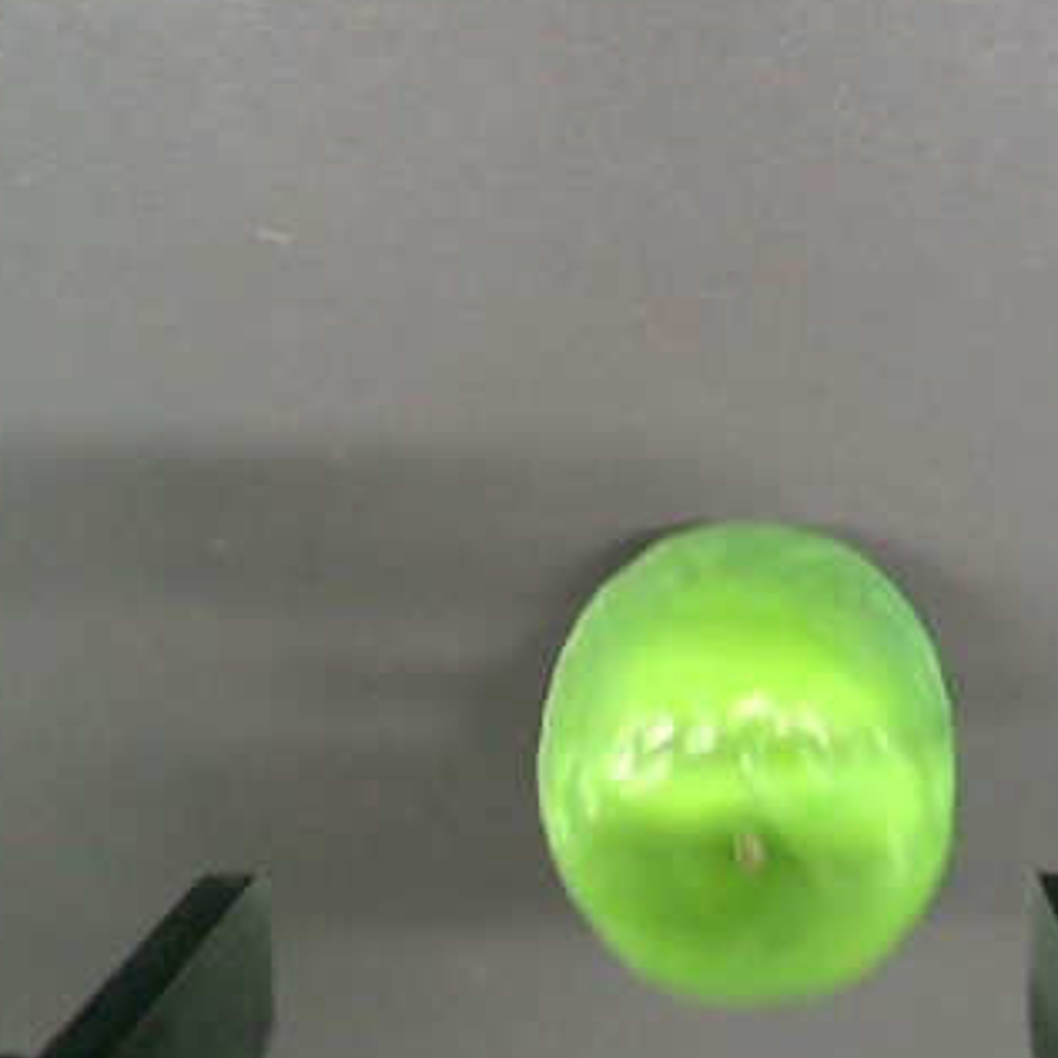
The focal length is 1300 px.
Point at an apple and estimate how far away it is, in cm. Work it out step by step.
Pixel: (744, 761)
Endpoints: (537, 763), (955, 763)
Apparent size = 955 - 537 = 418 px
Physical size ≈ 6.2 cm
Depth = focal length · physical size / apparent size = 1300 · 6.2 / 418 = 19.3 cm
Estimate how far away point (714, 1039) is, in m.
0.277
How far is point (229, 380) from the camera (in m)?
0.254
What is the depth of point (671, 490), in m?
0.257
